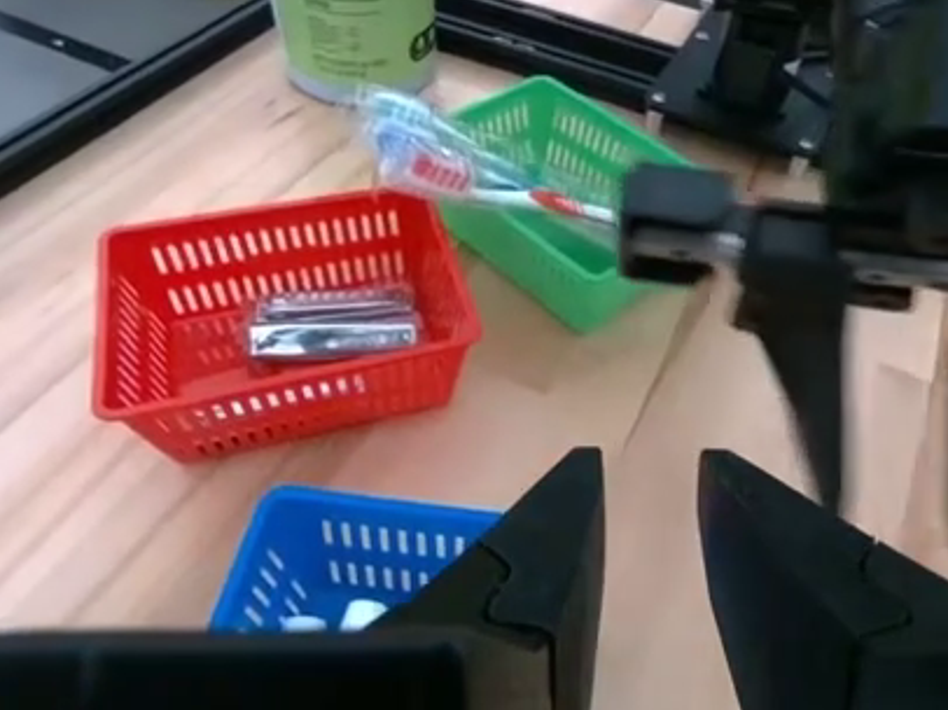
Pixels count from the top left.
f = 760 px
If the robot picked up the red basket seen at (342, 246), which way would it have to carry it in the image to reach the blue slotted plastic basket seen at (337, 547), down or up?
Answer: down
Is the 30 cm finger gap wide enough to fit the red basket seen at (342, 246)? Write 1 for yes and 0 for no.
Answer: 1
